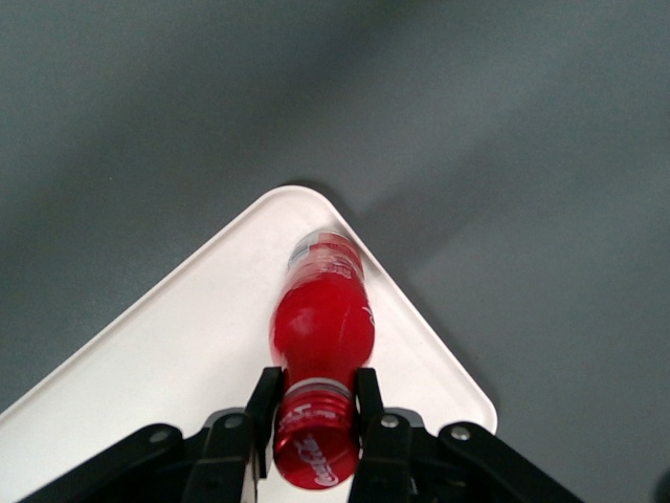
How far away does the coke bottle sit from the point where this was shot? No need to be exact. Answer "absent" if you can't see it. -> 7 inches
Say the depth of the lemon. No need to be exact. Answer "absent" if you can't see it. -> absent
